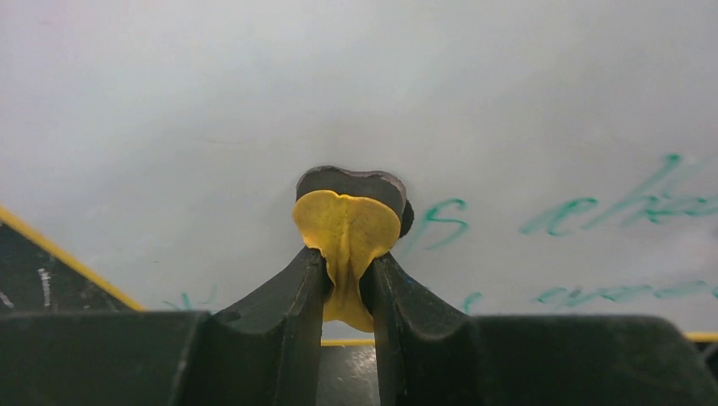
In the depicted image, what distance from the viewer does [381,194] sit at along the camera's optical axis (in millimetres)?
119

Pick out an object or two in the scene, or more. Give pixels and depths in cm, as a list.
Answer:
- eraser [347, 223]: 11.8 cm

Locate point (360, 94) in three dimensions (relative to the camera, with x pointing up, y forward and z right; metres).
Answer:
(0.033, 0.106, 0.002)

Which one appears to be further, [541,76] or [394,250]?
[394,250]

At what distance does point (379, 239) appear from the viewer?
4.65 inches

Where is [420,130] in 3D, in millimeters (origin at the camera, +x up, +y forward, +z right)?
(24, 113, 21)

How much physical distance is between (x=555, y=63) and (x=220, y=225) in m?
0.128

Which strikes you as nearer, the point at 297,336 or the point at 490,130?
the point at 297,336

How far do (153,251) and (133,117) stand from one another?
0.070 meters

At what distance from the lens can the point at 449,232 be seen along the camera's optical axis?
141 mm

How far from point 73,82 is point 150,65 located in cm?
2.9

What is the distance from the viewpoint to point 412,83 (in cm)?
10.3

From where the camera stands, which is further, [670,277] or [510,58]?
[670,277]

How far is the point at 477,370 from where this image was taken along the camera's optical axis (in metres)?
0.035

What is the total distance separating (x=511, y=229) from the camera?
0.138 m

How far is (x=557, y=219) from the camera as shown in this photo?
0.133m

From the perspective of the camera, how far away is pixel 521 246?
14.4cm

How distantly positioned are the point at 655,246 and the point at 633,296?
0.107 ft
